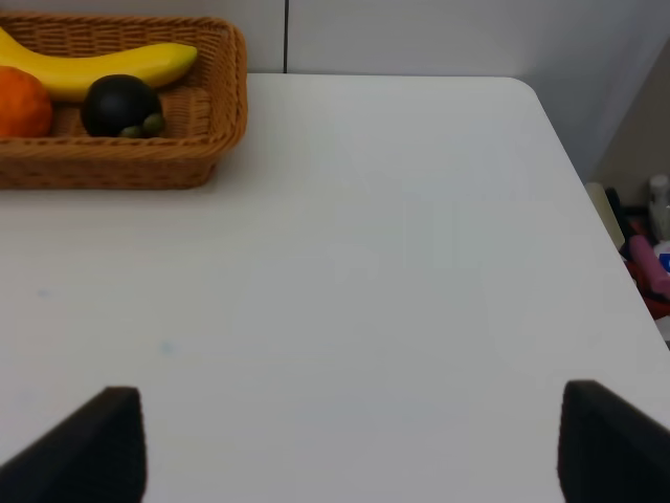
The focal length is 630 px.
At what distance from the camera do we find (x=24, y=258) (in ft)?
1.54

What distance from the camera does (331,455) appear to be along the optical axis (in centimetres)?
38.4

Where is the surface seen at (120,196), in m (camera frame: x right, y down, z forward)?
(-0.176, -0.049, 0.523)

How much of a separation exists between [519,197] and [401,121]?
0.14m

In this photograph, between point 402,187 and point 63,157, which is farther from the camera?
point 402,187

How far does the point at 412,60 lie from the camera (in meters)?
0.67

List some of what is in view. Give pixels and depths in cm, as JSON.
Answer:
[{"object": "light basket", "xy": [126, 168], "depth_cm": 48.7}, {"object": "floor", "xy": [648, 145], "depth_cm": 80.8}]

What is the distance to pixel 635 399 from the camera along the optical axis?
16.90 inches

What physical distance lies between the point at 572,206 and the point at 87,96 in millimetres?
419

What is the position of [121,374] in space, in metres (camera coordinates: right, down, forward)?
(-0.137, 0.077, 0.411)

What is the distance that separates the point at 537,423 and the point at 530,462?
0.094 ft

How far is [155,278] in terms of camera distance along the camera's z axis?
0.47 metres

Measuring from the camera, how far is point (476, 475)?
1.258 feet

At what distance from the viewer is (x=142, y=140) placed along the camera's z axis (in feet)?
1.53

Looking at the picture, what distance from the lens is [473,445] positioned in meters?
0.40

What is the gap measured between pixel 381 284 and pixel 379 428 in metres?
0.12

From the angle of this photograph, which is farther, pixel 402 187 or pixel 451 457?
pixel 402 187

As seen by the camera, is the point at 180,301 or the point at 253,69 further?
the point at 253,69
